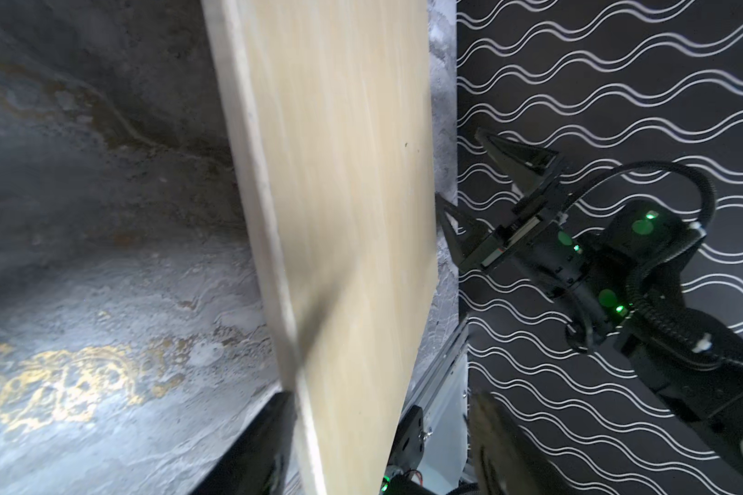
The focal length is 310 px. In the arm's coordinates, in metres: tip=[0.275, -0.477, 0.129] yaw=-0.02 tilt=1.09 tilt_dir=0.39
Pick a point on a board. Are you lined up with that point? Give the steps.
Board: at (320, 42)
Going straight down, the gripper lands at: (319, 384)
Error right in the picture ~ 0.015 m
Error up in the picture ~ 0.113 m
Picture right, in the arm's axes = (cos(yaw), sin(yaw)) = (cos(-0.02), sin(-0.02)) = (1.000, -0.020)
Picture up, in the arm's axes = (-sin(yaw), cos(yaw)) = (0.020, 1.000)
Move = error right * picture right + error up * picture up = 0.015 * (1.000, -0.020) + 0.113 * (0.020, 1.000) = (0.017, 0.113) m
Goal = tip + move = (0.275, -0.477) + (0.017, 0.113) = (0.292, -0.364) m
Distance to move = sqrt(0.017**2 + 0.113**2) = 0.114 m
Lined up (within 0.02 m)? 0.114 >= 0.02, so no
